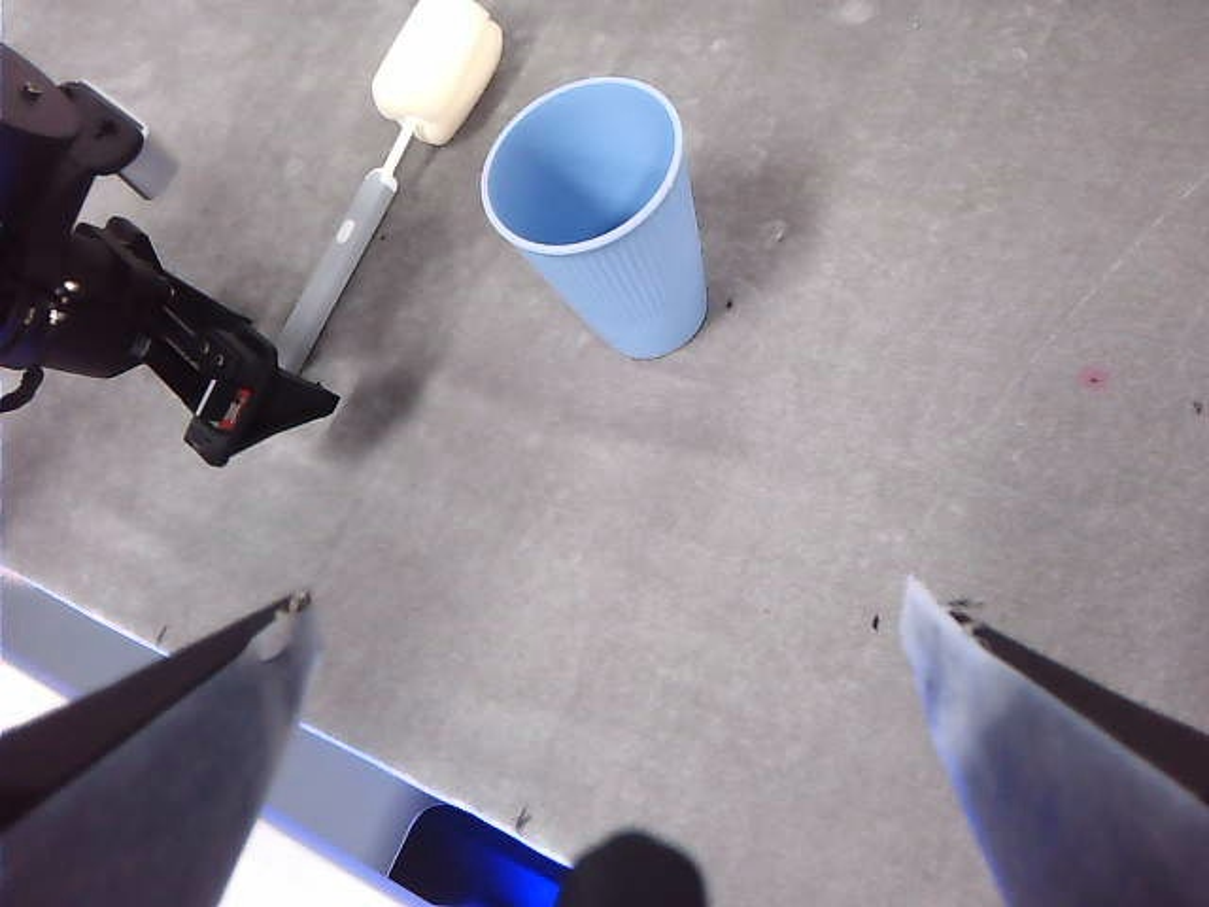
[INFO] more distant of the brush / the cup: brush
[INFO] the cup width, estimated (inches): 3.0
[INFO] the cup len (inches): 4.5
